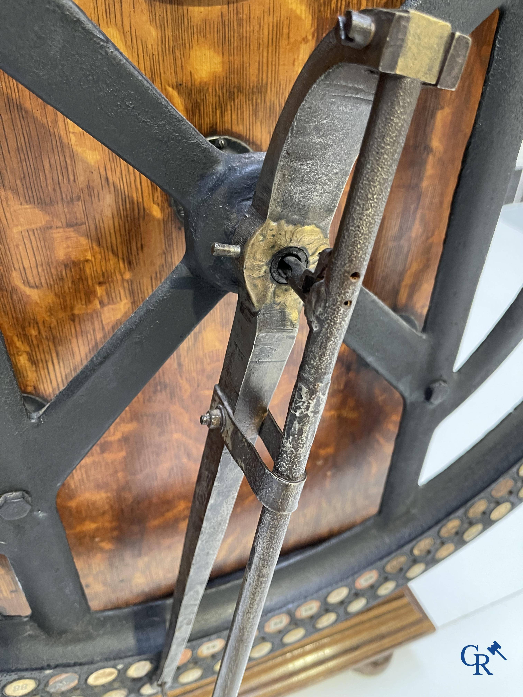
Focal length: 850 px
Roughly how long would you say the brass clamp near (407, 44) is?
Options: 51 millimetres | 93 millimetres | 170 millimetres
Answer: 51 millimetres
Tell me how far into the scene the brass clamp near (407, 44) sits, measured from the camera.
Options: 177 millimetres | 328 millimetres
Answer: 328 millimetres
